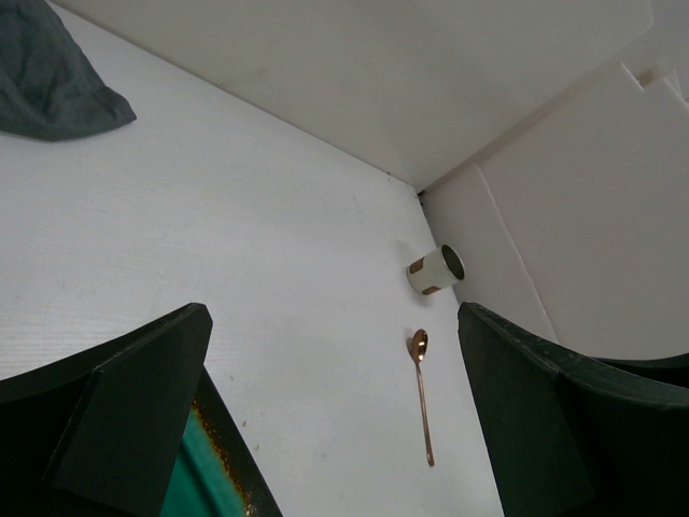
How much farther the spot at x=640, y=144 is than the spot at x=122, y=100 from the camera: 0.297 m.
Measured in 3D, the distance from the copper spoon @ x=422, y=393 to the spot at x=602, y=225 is 0.476 m.
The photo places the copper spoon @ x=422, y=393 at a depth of 0.656 m.
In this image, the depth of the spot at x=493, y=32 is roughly 0.669 m.
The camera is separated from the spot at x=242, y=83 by 0.638 m.
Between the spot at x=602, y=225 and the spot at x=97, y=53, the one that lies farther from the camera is the spot at x=602, y=225.
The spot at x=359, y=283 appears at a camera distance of 0.663 m.
